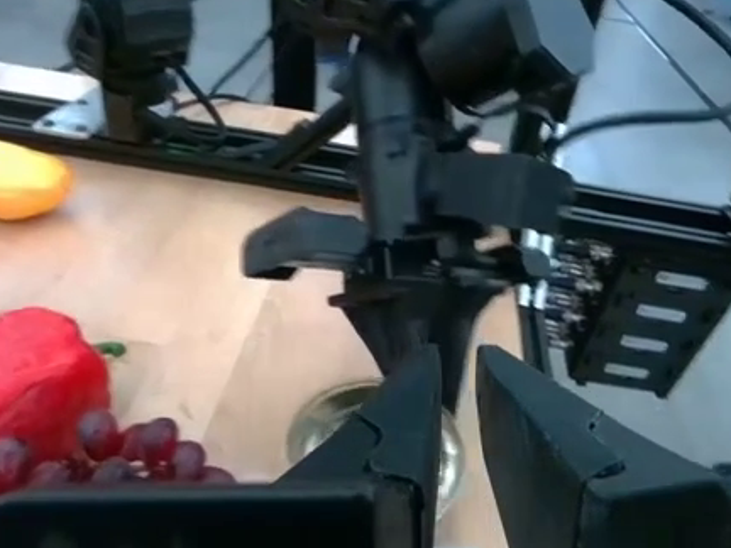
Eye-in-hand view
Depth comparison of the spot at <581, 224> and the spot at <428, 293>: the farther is the spot at <581, 224>.
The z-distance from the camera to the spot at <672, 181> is 234 centimetres.
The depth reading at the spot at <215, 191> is 50 centimetres.
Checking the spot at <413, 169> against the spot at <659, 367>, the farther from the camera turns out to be the spot at <659, 367>.
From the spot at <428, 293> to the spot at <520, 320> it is 18 centimetres.
